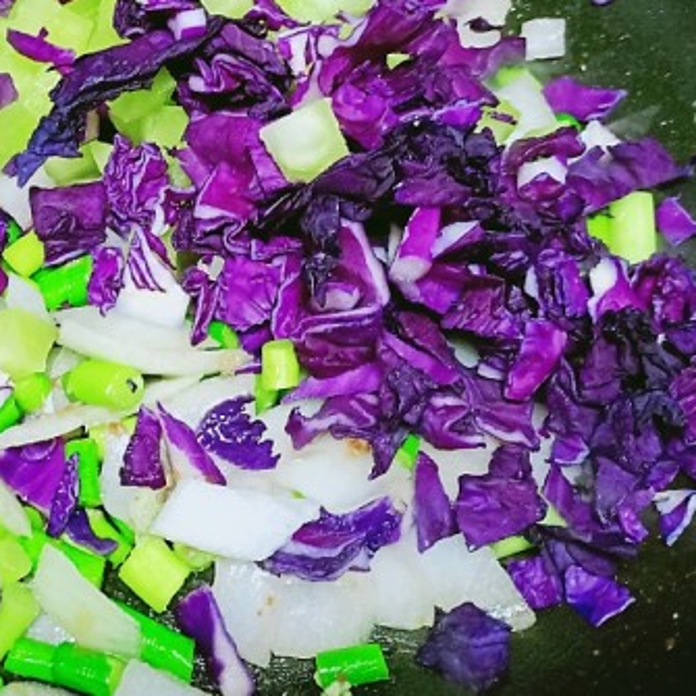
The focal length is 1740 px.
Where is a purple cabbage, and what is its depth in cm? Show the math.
Position in the image: (335, 543)
Opposite edges: (264, 570), (397, 518)
Size in pixels = √((397 - 264)² + (570 - 518)²) = 143 px
Actual size ≈ 2.8 cm
Depth = focal length · actual size / size in pixels = 1740 · 2.8 / 143 = 34.1 cm
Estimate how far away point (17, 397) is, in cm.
35.8
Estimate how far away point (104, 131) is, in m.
0.382
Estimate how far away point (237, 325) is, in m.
0.360
